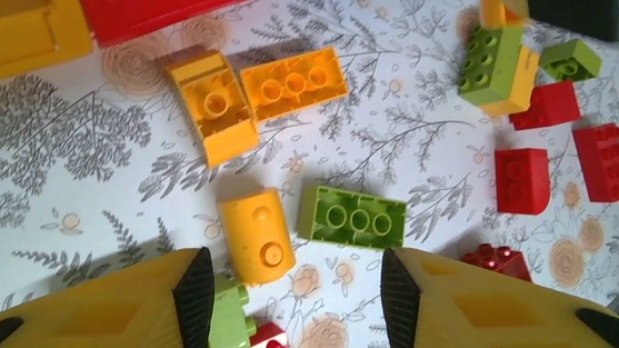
Setting something down next to the small rounded orange-yellow plastic brick at (255,235) but not between the flat lime green plastic brick at (352,215) and the small rounded orange-yellow plastic brick at (255,235), which side of the small rounded orange-yellow plastic brick at (255,235) should it go, right or left?
Options: left | right
left
In the camera image, which way should you not move to go from the small rounded orange-yellow plastic brick at (255,235) toward the flat lime green plastic brick at (352,215), left or right?
Options: left | right
left
